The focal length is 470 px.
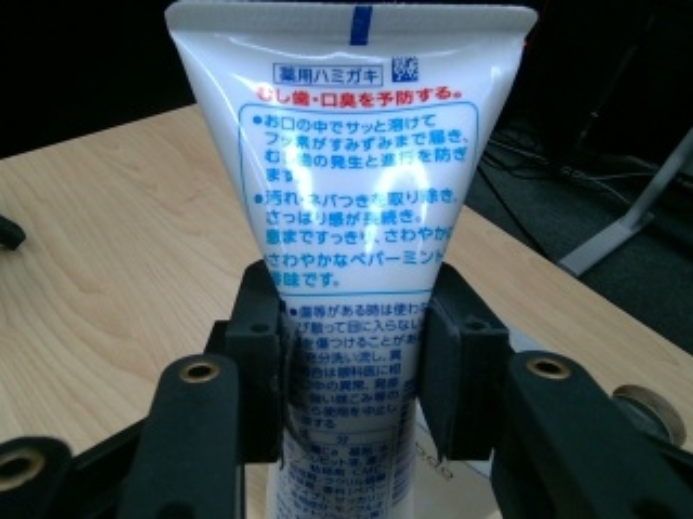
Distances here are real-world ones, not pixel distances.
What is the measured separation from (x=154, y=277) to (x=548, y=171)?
73.69 inches

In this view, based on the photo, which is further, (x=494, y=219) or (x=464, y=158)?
(x=494, y=219)

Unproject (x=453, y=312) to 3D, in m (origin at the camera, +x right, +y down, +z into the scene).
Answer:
(0.017, 0.009, 0.079)

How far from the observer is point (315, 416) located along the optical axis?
0.283 ft

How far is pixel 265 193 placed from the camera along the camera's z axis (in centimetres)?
7.6

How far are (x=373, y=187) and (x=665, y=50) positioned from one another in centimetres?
223.9

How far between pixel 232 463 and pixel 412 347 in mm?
42

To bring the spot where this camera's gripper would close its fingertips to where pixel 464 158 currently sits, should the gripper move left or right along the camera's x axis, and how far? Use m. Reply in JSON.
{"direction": "right", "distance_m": 0.019}

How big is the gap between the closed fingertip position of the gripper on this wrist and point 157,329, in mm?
269

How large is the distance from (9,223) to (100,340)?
0.132m

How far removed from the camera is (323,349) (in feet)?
0.270

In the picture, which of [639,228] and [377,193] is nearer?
[377,193]

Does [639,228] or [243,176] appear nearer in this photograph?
[243,176]

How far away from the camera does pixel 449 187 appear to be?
78 millimetres

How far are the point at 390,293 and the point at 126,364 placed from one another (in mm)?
292

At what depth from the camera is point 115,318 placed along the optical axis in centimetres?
33.9

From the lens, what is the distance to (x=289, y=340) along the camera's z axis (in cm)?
8.1

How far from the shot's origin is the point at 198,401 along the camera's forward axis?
6.0cm

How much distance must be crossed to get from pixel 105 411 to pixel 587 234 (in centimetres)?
171.2

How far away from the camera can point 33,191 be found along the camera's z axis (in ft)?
1.377

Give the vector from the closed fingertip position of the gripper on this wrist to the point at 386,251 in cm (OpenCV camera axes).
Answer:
(0.7, -0.8, -3.4)

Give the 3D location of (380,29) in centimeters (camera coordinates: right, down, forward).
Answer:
(0.5, -3.6, 7.3)

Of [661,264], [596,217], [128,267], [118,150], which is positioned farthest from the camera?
[596,217]

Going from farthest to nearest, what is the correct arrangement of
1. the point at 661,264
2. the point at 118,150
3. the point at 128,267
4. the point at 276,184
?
the point at 661,264, the point at 118,150, the point at 128,267, the point at 276,184

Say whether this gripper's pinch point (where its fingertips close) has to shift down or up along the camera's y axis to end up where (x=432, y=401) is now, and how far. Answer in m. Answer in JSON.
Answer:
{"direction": "down", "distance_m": 0.019}

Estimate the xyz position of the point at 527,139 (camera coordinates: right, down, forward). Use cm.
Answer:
(76.9, -51.6, 207.8)

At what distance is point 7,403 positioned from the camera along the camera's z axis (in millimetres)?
282
